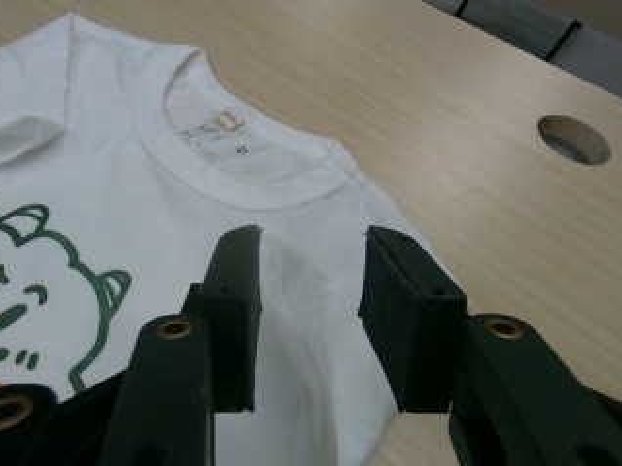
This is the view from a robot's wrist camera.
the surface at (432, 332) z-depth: 8.0cm
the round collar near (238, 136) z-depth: 24.1cm
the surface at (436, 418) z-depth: 17.4cm
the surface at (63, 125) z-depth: 21.6cm
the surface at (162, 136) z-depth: 22.7cm
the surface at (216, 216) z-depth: 20.5cm
